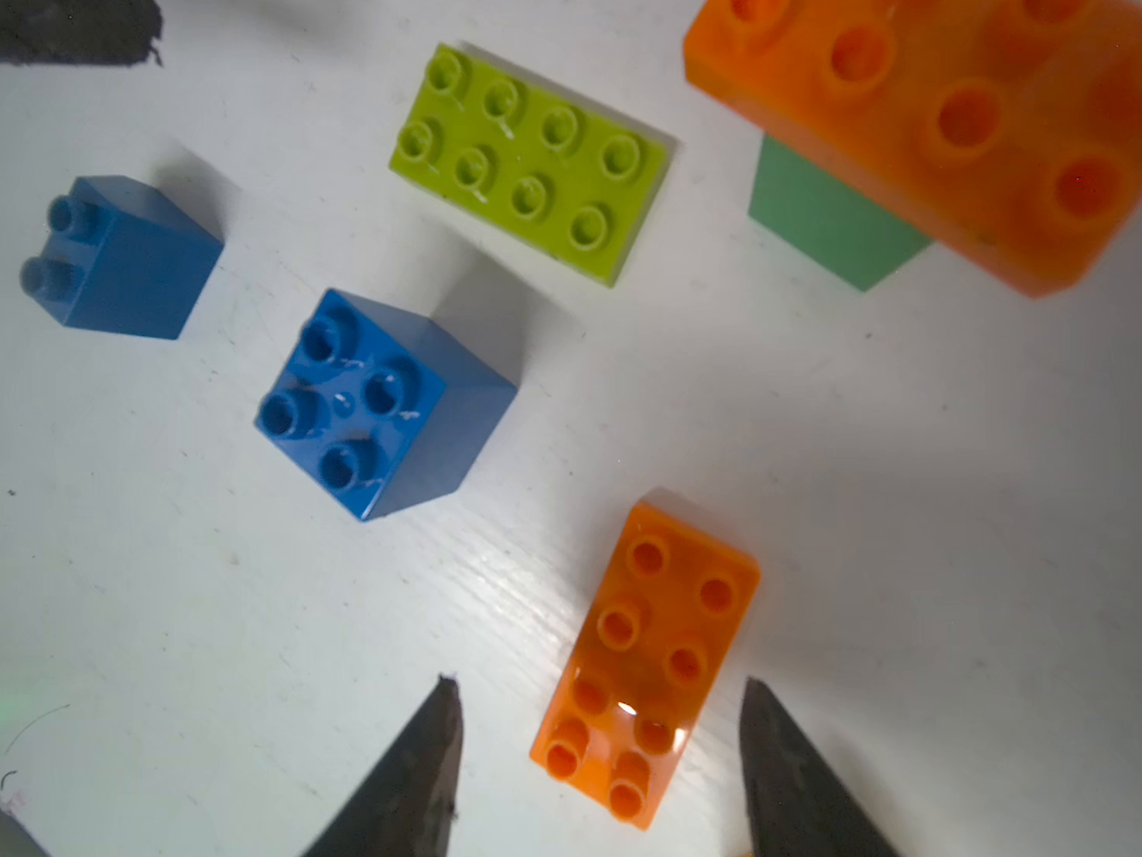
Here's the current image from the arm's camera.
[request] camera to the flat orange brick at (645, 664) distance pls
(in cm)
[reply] About 11.7 cm
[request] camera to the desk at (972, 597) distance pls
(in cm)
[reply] About 11.4 cm
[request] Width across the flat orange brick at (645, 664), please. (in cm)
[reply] About 3.1 cm
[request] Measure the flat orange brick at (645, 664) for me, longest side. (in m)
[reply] About 0.064 m
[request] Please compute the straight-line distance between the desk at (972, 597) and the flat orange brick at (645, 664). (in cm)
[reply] About 7.3 cm
